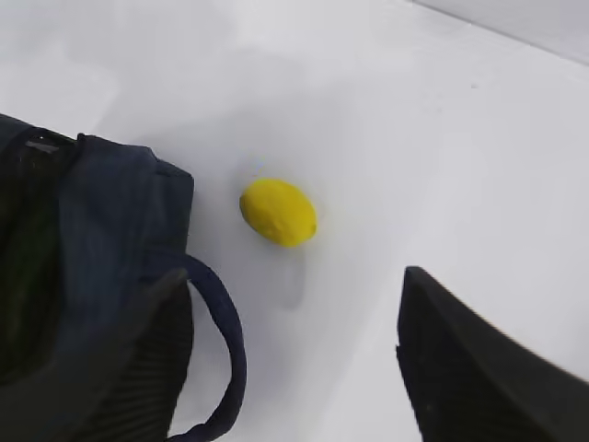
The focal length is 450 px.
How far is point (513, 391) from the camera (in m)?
0.07
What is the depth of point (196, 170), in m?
0.43
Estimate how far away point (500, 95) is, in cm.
42.8
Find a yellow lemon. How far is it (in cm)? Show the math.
Pixel: (278, 211)
Opposite edges: (259, 233), (301, 190)
Size in the image = √((301 − 259)² + (233 − 190)²) = 60 px
Real size ≈ 5.4 cm
Distance from the camera = focal length × real size / size in the image = 450 × 5.4 / 60 = 40.5 cm
